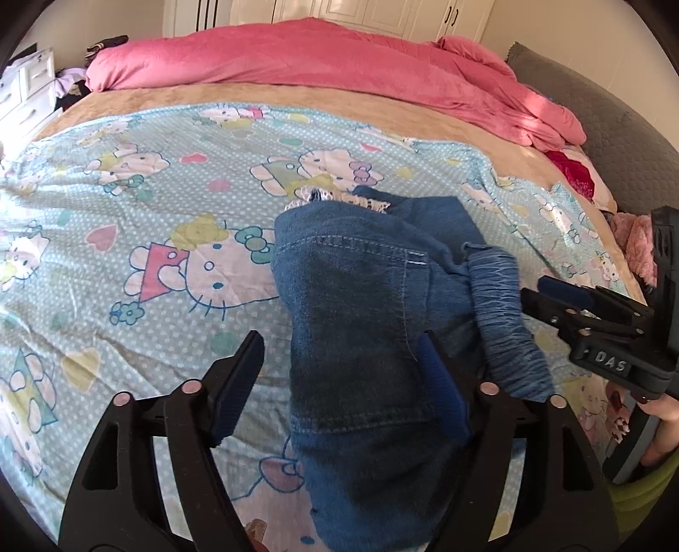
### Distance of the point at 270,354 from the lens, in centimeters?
14.1cm.

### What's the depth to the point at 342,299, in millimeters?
123mm.

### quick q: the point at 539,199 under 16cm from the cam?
No.

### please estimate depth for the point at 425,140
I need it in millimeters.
355mm.

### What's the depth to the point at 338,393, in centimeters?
9.5cm.

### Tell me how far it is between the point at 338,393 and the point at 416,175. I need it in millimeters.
265mm.

